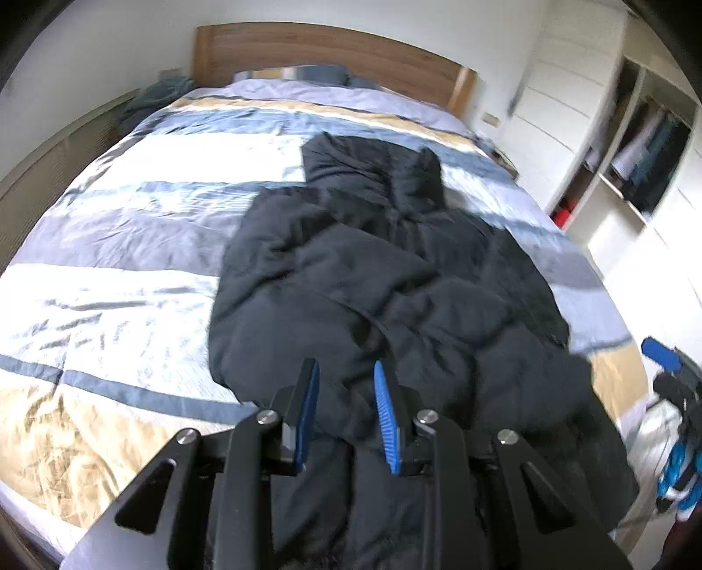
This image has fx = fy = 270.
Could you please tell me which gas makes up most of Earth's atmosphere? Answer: Nitrogen makes up most of Earth's atmosphere.
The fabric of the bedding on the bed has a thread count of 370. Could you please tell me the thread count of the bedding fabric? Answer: A thread count of 370.
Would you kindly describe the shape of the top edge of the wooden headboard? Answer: The top edge of the headboard is a gentle arch.
Can you tell if the black puffer jacket seen at (387, 280) is more than 600 millimetres away from the camera? Answer: No.
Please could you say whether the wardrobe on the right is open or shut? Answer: The wardrobe is open, with clothes visible inside.
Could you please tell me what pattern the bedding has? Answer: The bedding has a pattern of wide stripes.
